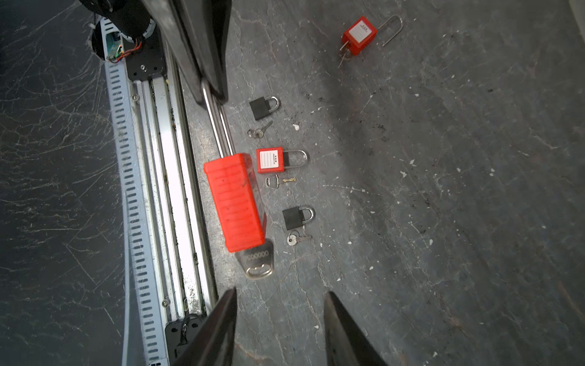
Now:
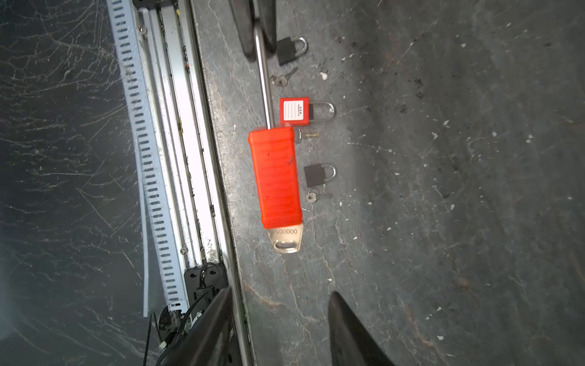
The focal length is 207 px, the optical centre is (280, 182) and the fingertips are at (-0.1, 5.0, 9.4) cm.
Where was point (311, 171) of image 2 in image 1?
[289, 214]
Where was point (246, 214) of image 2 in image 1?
[228, 261]
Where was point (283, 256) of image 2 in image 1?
[266, 302]
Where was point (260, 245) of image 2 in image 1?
[243, 292]
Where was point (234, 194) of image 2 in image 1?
[216, 240]
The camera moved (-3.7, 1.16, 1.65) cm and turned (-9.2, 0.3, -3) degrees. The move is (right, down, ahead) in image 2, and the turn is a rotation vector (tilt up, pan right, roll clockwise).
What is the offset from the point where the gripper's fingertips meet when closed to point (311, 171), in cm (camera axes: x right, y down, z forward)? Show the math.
Same point in image 1: (289, 214)
Lens distortion: small
Without the rotation = (289, 214) rotated by (9.2, -0.3, 3) degrees = (287, 181)
Parallax in x = 287 - 311 = -24 px
Pixels from centre = 287 - 280 = 7 px
Depth = (focal length × move right - pixels from centre × move ahead) / parallax = (207 × (-3.7) - 7 × 1.65) / (-24) = (-765.9 - 11.55) / (-24) = -777.45 / (-24) = 32.4 cm
Right of the camera = (x - centre x) × depth / focal length = (311 - 280) × 32.4 / 207 = 4.9 cm
Down from the camera = (y - centre y) × depth / focal length = (171 - 182) × 32.4 / 207 = -1.7 cm
From the fingertips = (right, down, depth) - fingertips = (4.9, -1.7, 32.4) - (-0.1, 5.0, 9.4) = (5.0, -6.7, 23.0) cm
Would the fingertips close on that exact spot? no
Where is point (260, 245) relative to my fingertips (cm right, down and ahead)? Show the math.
Same point in image 1: (243, 292)
Lens distortion: small
Without the rotation = (243, 292) rotated by (9.2, -0.3, 3) degrees = (240, 251)
Parallax in x = 240 - 260 = -20 px
Pixels from centre = 240 - 280 = -40 px
Depth = (focal length × move right - pixels from centre × move ahead) / parallax = (207 × (-3.7) - (-40) × 1.65) / (-20) = (-765.9 - (-66)) / (-20) = -699.9 / (-20) = 35.0 cm
Right of the camera ≈ -3.4 cm
Down from the camera ≈ 9.9 cm
From the fingertips = (right, down, depth) - fingertips = (-3.4, 9.9, 35.0) - (-0.1, 5.0, 9.4) = (-3.3, 4.9, 25.6) cm
Would the fingertips close on that exact spot? no
